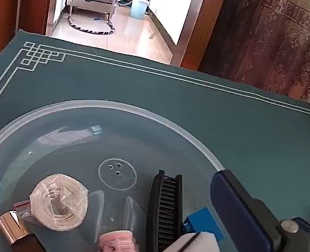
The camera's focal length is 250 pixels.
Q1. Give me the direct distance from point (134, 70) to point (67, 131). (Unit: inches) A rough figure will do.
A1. 8

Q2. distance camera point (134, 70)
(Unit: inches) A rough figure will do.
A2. 16

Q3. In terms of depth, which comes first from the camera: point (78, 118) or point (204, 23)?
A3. point (78, 118)

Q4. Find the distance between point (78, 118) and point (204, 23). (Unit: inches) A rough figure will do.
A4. 14

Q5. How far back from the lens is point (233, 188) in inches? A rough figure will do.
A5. 4

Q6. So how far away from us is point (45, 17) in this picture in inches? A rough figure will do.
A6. 41

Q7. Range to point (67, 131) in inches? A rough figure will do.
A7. 9

